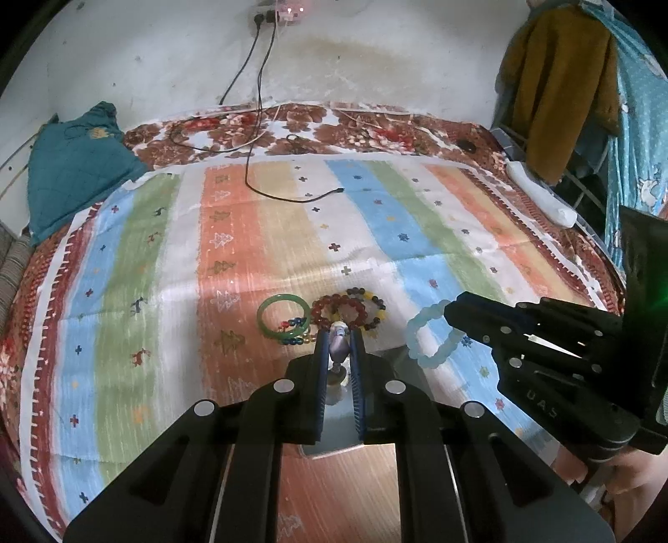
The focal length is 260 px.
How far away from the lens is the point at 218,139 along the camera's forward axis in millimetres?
632

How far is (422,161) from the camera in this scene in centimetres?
77.3

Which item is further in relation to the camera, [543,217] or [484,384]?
[543,217]

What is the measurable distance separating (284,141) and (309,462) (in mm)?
773

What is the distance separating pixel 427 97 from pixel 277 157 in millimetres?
786

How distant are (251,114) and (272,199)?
1.662 feet

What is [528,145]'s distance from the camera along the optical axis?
794 mm

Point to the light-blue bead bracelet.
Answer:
(430, 334)

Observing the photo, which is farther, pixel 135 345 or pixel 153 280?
pixel 153 280

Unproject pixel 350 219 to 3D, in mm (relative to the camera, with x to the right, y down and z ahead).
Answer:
(24, -110, 492)

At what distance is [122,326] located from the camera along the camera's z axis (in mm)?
267

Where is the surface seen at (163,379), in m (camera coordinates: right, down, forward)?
(-0.215, 0.126, 0.242)

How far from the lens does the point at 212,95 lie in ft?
2.191

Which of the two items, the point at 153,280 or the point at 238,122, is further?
the point at 238,122

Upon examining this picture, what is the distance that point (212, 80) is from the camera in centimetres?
62.5

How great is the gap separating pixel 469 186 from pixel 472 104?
65.6 cm

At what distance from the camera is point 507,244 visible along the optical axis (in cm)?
55.2

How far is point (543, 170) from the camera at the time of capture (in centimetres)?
74.4
